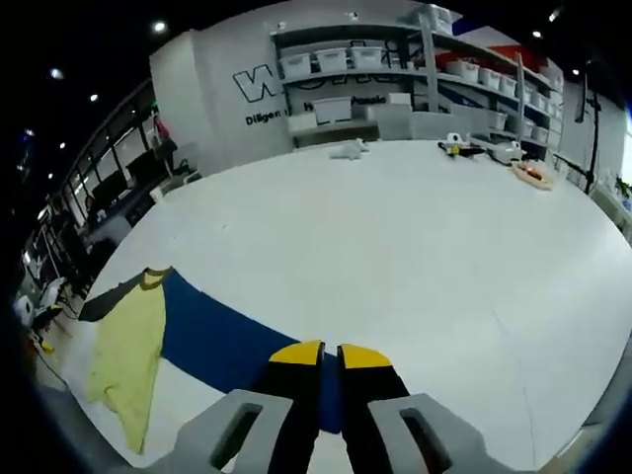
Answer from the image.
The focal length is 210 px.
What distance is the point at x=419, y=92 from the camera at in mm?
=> Around 1933 mm.
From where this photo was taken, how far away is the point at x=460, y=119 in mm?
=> Around 894 mm.
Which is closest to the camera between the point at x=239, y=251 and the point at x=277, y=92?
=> The point at x=239, y=251, I think.
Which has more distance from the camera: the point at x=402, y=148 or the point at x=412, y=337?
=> The more distant is the point at x=402, y=148.
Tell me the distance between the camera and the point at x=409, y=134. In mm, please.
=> Around 1632 mm.
